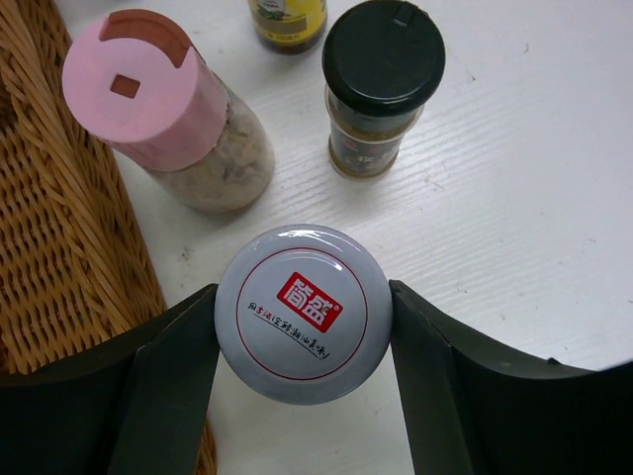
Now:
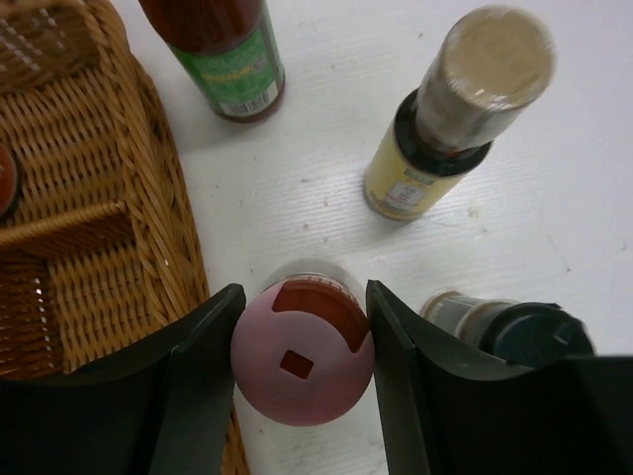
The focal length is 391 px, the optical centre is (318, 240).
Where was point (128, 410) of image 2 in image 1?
on the gripper
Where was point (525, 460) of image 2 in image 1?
on the gripper
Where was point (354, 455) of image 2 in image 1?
hidden
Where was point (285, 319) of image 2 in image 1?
moved
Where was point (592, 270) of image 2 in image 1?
[500, 75]
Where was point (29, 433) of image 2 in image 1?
on the gripper
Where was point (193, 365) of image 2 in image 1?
on the gripper
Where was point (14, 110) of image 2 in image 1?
out of view
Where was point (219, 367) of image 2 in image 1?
on the gripper
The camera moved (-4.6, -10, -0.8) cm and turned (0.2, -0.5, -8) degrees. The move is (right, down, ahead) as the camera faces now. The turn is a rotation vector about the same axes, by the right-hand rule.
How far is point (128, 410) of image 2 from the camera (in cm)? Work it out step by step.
Same point in image 1: it moves with the camera, so can't triangulate
Estimated depth ≈ 5.6 cm
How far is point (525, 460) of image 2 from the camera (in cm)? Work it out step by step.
Same point in image 1: it moves with the camera, so can't triangulate
Estimated depth ≈ 3.9 cm
